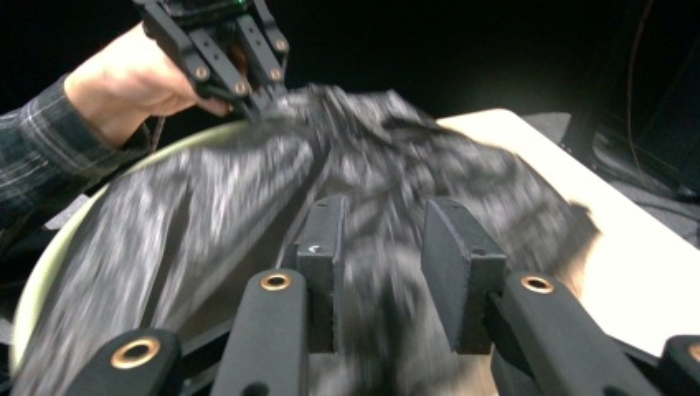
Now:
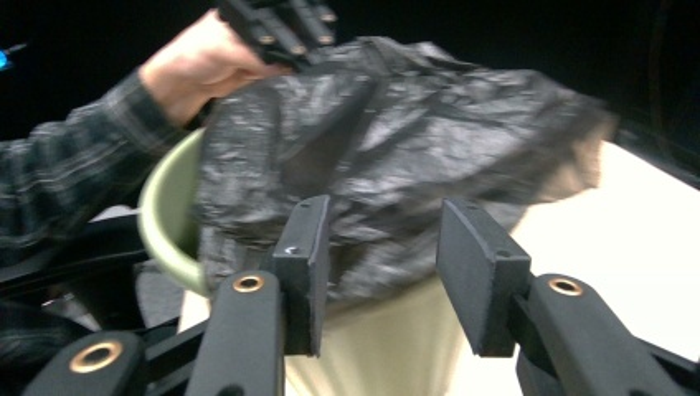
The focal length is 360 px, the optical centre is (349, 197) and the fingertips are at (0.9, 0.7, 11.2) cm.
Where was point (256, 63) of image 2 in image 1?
[194, 94]
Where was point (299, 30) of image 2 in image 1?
[244, 60]
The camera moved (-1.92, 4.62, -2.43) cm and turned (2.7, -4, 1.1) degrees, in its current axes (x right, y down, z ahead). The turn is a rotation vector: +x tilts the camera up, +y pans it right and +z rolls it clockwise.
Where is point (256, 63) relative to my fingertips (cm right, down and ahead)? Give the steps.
Match in image 1: (194, 94)
Lens distortion: small
With the camera's turn undone = (194, 94) rotated by (-2.7, 4, -1.1) degrees = (223, 117)
Disparity in y = 117 − 63 = 54 px
Pixels from centre = 117 − 197 = -80 px
Depth = (focal length × move down − pixels from centre × move ahead) ÷ disparity = (360 × 4.62 − (-80) × (-2.43)) ÷ 54 = (1663.2 − 194.4) ÷ 54 = 1468.8 ÷ 54 = 27.2 cm
Right of the camera = (x − centre x) × depth ÷ focal length = (256 − 349) × 27.2 ÷ 360 = -7.0 cm
Down from the camera = (y − centre y) × depth ÷ focal length = (63 − 197) × 27.2 ÷ 360 = -10.1 cm
From the fingertips = (right, down, depth) − fingertips = (-7.0, -10.1, 27.2) − (0.9, 0.7, 11.2) = (-7.9, -10.8, 16.0) cm
If I closed now, would that point be between the fingertips? no
